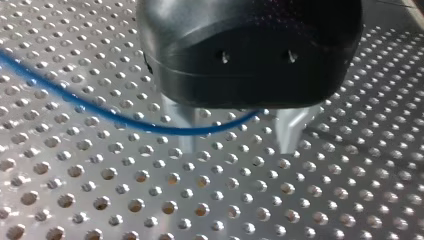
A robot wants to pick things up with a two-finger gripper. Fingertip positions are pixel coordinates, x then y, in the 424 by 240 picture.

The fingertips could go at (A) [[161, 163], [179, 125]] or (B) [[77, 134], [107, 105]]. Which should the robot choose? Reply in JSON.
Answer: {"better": "B", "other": "off_balance"}

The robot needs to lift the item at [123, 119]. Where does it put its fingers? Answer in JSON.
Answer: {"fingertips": [[78, 133], [106, 106]]}

